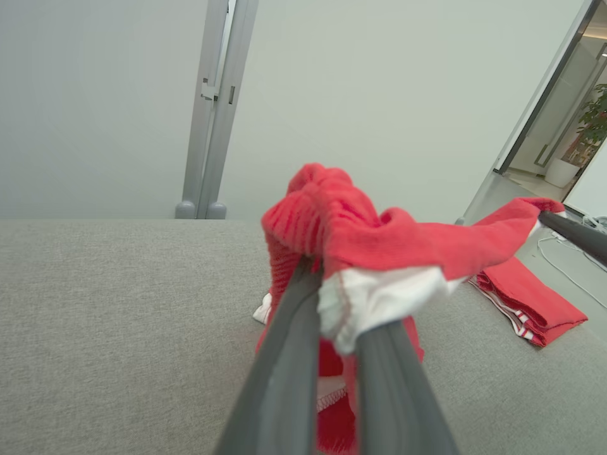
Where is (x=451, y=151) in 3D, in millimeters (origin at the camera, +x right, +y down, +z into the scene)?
(480, -246, 962)

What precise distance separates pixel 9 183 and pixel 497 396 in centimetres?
78.3

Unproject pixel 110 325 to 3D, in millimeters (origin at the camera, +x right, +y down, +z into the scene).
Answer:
(-147, 75, 246)

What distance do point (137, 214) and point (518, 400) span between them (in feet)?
2.32

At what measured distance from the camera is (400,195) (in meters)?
0.98

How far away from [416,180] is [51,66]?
2.971ft

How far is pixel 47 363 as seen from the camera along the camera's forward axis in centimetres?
21.1

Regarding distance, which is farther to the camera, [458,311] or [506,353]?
[458,311]

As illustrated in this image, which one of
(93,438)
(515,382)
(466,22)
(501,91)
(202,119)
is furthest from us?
(501,91)

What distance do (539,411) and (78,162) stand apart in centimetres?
76.5

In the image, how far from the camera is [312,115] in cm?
70.5

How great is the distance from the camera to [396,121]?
80.8 centimetres

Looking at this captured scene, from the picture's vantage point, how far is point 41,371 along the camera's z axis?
20.6 cm

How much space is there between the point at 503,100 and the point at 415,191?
40.8 cm

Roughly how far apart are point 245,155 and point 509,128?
2.990 ft

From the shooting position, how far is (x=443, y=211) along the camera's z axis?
3.684 ft

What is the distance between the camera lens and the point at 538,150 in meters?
4.19

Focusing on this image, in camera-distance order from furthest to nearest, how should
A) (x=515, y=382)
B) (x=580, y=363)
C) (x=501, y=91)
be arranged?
1. (x=501, y=91)
2. (x=580, y=363)
3. (x=515, y=382)

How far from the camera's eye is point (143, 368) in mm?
225

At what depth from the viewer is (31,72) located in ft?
1.57

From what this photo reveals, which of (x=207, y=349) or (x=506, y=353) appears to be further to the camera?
(x=506, y=353)

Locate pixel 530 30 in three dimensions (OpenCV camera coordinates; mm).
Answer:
(665, -579, 819)

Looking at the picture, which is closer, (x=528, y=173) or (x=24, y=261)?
(x=24, y=261)
